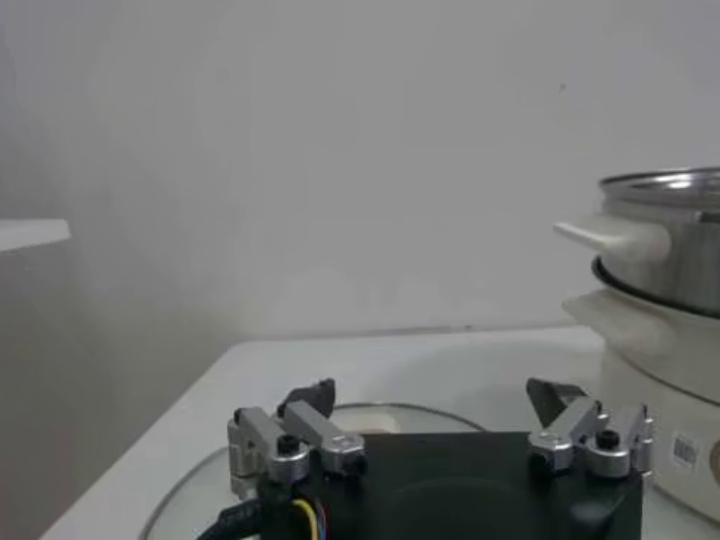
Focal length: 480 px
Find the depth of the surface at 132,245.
0.721 m
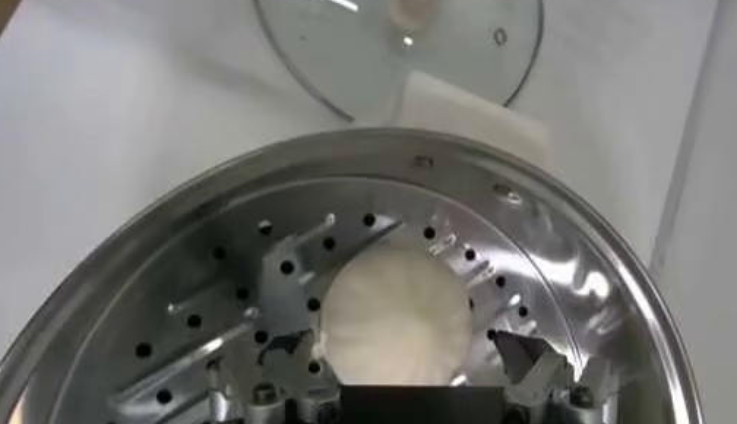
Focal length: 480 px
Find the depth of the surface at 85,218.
0.350 m
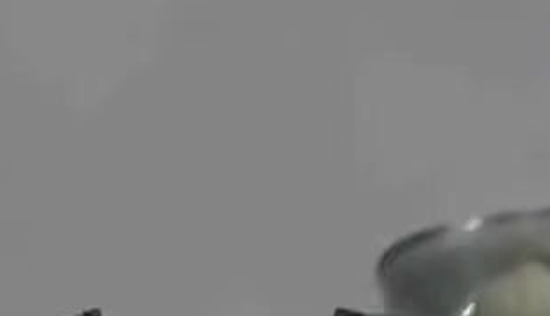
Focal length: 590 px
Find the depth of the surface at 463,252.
0.468 m
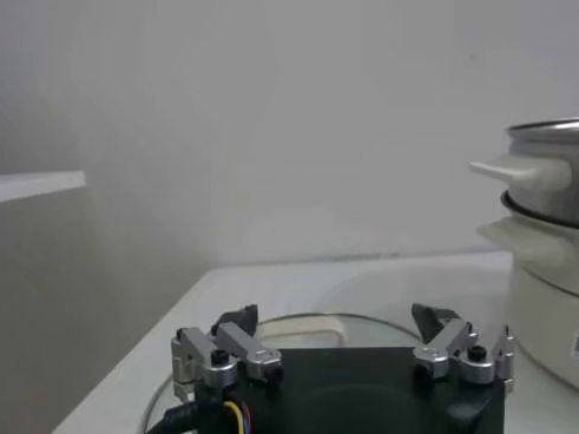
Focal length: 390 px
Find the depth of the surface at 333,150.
0.660 m
